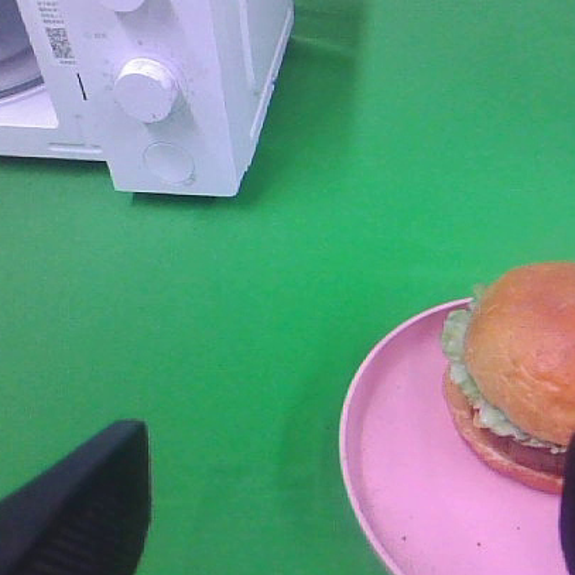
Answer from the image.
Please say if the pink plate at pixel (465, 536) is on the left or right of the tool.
Right

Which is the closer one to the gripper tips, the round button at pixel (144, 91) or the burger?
The burger

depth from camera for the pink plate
0.368 metres

